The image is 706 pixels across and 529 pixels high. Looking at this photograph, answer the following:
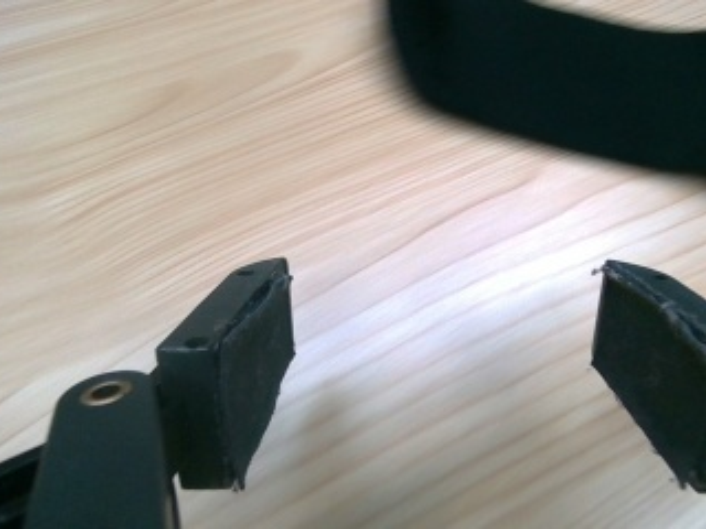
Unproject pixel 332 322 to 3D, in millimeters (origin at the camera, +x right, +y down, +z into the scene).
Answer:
(-5, 16, 131)

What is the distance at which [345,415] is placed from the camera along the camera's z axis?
11.8 cm

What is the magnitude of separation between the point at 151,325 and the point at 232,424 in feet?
0.239

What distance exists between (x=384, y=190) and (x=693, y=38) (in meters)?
0.148

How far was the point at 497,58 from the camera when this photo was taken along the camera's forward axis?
18.0cm

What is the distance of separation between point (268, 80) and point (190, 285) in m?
0.087

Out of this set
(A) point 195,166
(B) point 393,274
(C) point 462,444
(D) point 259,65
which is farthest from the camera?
(D) point 259,65

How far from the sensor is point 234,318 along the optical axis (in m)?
0.075

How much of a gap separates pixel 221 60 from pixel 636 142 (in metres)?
0.156

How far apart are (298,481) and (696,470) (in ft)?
0.264

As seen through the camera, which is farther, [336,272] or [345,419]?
[336,272]

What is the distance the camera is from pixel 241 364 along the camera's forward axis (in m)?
0.074

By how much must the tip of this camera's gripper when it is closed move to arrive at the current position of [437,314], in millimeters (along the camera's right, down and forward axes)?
(3, 6, 17)

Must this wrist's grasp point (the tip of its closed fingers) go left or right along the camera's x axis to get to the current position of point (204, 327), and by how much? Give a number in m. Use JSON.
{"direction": "left", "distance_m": 0.042}

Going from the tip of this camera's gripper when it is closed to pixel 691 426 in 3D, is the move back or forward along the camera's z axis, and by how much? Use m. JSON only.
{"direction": "back", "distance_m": 0.048}

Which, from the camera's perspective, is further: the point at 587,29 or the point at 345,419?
the point at 587,29

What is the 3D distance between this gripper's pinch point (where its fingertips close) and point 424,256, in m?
0.029

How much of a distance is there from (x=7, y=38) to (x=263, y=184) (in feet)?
0.439

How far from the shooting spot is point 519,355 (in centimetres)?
12.2

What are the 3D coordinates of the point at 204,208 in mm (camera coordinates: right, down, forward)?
(-45, -17, 153)

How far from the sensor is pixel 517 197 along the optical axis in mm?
148

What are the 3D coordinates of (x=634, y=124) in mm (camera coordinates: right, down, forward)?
(99, -50, 159)

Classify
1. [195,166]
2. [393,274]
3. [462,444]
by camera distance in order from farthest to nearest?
[195,166]
[393,274]
[462,444]

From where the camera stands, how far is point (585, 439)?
11.0 centimetres

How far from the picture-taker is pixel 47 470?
54 millimetres

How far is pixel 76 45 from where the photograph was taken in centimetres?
19.9
